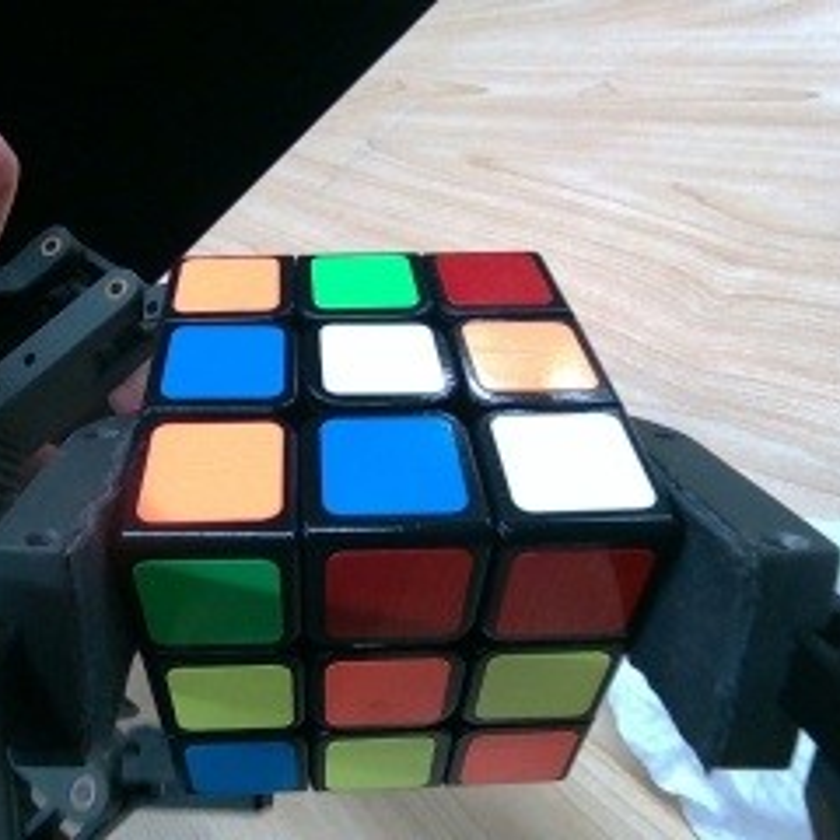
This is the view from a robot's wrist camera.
- The scrambled puzzle cube at column 397, row 540 — how wide is it in reality? I need it in metres.
- Roughly 0.054 meters.
- Is the scrambled puzzle cube at column 397, row 540 or the soft white cloth at column 740, row 803 the nearer one?
- The scrambled puzzle cube.
